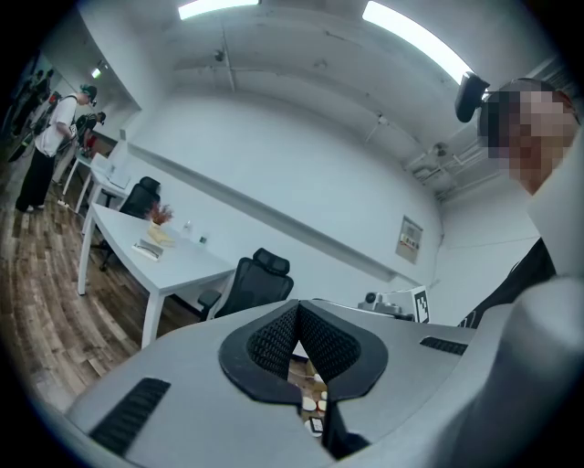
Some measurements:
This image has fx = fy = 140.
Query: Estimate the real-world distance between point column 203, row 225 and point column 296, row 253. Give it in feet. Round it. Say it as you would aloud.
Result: four feet
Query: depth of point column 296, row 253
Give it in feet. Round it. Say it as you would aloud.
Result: five feet
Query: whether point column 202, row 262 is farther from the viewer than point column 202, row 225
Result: no
